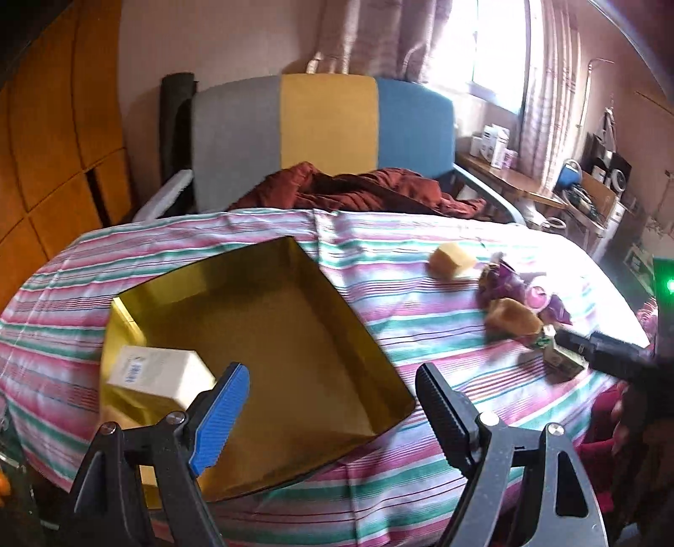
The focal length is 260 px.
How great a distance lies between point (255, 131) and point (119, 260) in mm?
713

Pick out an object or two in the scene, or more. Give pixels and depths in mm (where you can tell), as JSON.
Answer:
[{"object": "purple wrapper", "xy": [501, 286], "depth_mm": 305}, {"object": "yellow sponge block", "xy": [451, 260], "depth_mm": 372}, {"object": "small green carton", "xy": [563, 358]}, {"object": "brown sponge", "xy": [512, 318], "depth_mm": 267}, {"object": "chair", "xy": [329, 126], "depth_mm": 844}, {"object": "rust-red garment", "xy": [362, 192], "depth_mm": 619}]

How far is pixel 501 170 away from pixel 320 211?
3.925 feet

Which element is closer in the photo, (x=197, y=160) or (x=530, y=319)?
(x=530, y=319)

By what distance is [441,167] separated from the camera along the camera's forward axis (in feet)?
3.18

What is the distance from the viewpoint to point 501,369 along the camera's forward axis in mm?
263

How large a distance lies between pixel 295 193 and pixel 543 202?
113.8 cm

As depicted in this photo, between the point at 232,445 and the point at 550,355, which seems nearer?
the point at 232,445

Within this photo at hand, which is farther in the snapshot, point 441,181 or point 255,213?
point 441,181

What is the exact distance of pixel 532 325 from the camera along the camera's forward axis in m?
0.26

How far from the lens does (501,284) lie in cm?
30.9

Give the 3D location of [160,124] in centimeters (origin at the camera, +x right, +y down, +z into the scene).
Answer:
(-75.6, -75.2, 77.5)

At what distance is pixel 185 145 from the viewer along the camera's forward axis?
0.85 meters

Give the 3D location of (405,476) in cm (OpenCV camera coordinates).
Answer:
(6.6, 16.2, 18.1)

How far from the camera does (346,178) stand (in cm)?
63.5

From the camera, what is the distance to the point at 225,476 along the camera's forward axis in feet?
0.58

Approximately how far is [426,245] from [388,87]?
82.1 cm

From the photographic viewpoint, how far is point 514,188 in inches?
33.00
